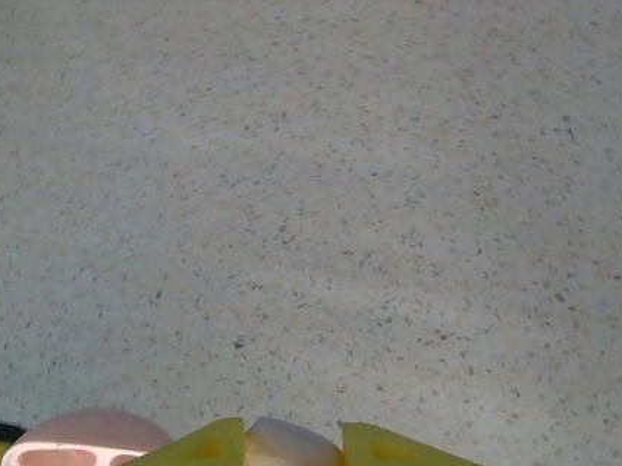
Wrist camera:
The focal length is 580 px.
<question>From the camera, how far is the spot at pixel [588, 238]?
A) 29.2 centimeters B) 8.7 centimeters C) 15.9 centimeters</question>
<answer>A</answer>
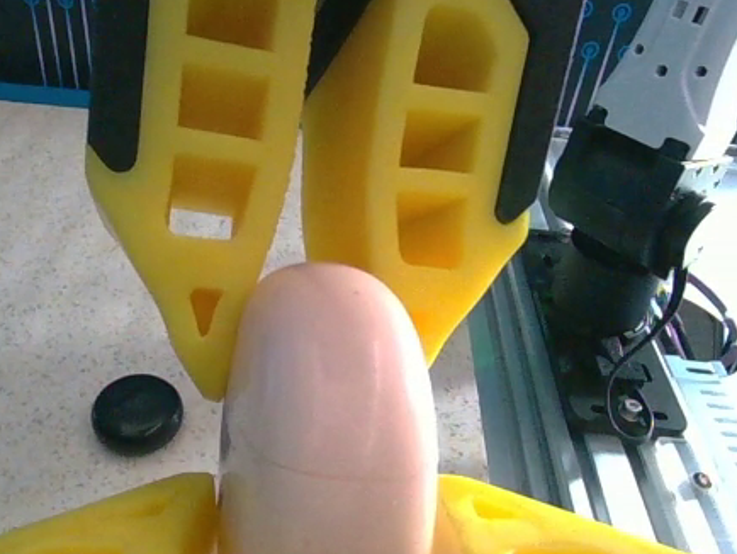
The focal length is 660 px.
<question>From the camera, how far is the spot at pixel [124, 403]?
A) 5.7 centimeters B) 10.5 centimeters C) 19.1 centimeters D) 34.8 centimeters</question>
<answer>D</answer>
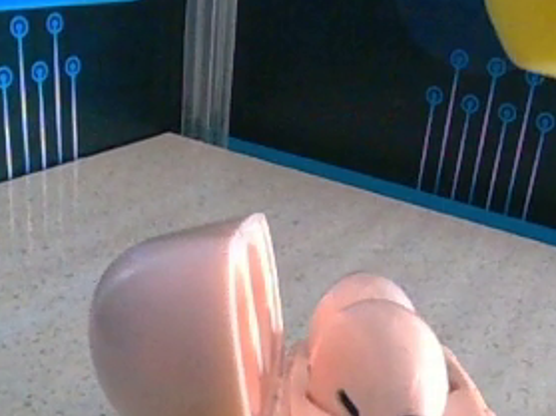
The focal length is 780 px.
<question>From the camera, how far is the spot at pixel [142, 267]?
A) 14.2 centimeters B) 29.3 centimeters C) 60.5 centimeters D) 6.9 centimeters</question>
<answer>D</answer>
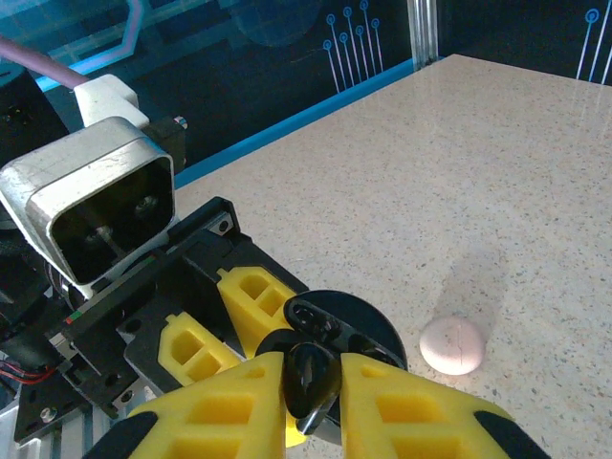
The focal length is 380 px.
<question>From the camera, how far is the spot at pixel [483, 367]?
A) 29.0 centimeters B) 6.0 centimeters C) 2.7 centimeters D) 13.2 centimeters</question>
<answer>A</answer>
